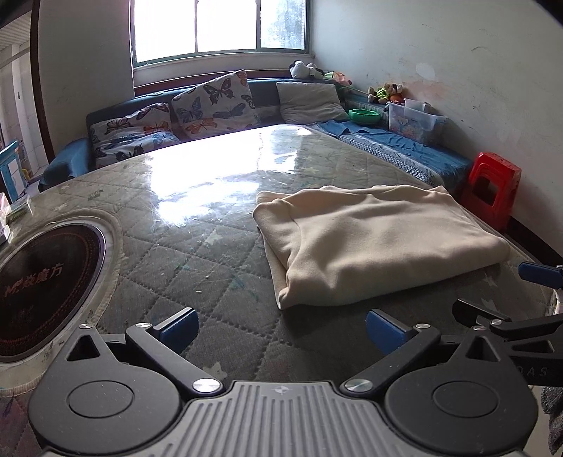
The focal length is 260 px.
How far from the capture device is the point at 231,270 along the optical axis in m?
0.231

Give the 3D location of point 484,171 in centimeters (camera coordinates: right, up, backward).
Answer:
(123.4, 47.7, -119.7)

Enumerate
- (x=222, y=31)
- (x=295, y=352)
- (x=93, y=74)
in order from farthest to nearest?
(x=222, y=31)
(x=93, y=74)
(x=295, y=352)

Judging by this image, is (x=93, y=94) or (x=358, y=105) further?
(x=358, y=105)

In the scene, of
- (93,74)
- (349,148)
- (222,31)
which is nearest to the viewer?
(349,148)

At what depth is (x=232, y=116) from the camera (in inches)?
69.17

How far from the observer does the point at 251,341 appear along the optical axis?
6.98 inches

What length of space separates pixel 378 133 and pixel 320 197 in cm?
176.8

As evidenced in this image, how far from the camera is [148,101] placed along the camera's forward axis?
4.955ft

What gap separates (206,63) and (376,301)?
9.278ft

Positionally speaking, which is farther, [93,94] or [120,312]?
[93,94]

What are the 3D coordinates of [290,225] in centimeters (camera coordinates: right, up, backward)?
(0.8, 2.2, -24.5)

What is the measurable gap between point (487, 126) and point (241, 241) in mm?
1982

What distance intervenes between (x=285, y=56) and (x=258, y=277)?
3.117 metres

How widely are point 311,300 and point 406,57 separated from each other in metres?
2.388

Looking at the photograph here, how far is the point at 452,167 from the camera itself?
51.32 inches

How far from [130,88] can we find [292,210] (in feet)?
6.727

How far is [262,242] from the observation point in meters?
0.260

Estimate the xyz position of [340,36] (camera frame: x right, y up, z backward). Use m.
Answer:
(0.612, 2.249, -2.041)

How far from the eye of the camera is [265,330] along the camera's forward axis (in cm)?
18.5

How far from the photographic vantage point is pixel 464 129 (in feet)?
4.754

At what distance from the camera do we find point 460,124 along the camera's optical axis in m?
1.462

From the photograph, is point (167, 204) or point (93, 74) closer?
point (167, 204)
